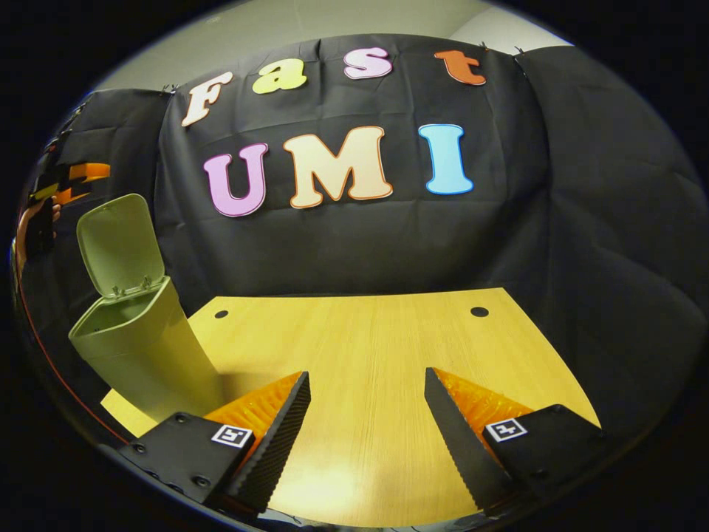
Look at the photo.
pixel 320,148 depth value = 74 cm
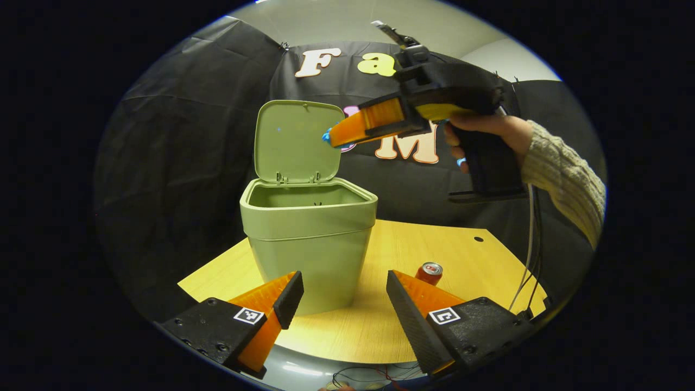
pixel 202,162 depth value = 50 cm
